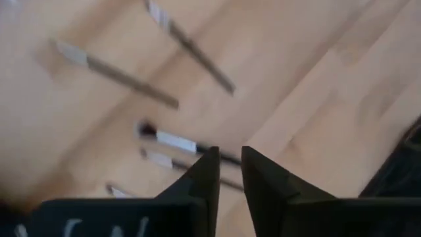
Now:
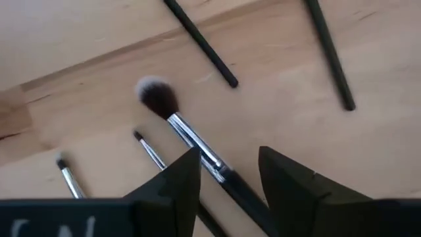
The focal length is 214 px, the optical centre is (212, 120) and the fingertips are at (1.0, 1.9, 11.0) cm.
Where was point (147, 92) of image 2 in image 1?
[142, 127]
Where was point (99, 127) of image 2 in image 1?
[120, 158]
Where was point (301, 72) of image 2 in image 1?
[202, 83]
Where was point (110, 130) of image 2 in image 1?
[126, 157]
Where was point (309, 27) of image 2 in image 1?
[195, 60]
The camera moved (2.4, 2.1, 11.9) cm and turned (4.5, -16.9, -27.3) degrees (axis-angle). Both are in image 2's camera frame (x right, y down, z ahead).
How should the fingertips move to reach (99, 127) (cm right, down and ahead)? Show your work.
Match in image 1: (120, 158)
Lens distortion: small
With the camera's turn undone = (120, 158) rotated by (-4.5, 16.9, 27.3) degrees = (175, 142)
Disparity in x = 175 - 99 = 76 px
Pixels from centre = 175 - 212 = -37 px
Depth = (focal length * move right - pixels from centre * move ahead) / disparity = (214 * 2.4 - (-37) * 11.9) / 76 = (513.6 - (-440.3)) / 76 = 953.9 / 76 = 12.6 cm
Right of the camera = (x - centre x) * depth / focal length = (99 - 212) * 12.6 / 214 = -6.7 cm
Down from the camera = (y - centre y) * depth / focal length = (127 - 120) * 12.6 / 214 = 0.4 cm
Offset = (right, down, depth) - fingertips = (-6.7, 0.4, 12.6) - (1.0, 1.9, 11.0) = (-7.7, -1.5, 1.6) cm
Between the fingers? no
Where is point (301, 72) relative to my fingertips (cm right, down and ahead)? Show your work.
Match in image 1: (202, 83)
Lens distortion: small
With the camera's turn undone = (202, 83) rotated by (-4.5, 16.9, 27.3) degrees = (279, 113)
Disparity in y = 113 - 72 = 41 px
Pixels from centre = 113 - 120 = -7 px
Depth = (focal length * move down - pixels from centre * move ahead) / disparity = (214 * 2.1 - (-7) * 11.9) / 41 = (449.4 - (-83.3)) / 41 = 532.7 / 41 = 13.0 cm
Right of the camera = (x - centre x) * depth / focal length = (301 - 212) * 13.0 / 214 = 5.4 cm
Down from the camera = (y - centre y) * depth / focal length = (72 - 120) * 13.0 / 214 = -2.9 cm
Offset = (right, down, depth) - fingertips = (5.4, -2.9, 13.0) - (1.0, 1.9, 11.0) = (4.4, -4.8, 2.0) cm
Between the fingers? no
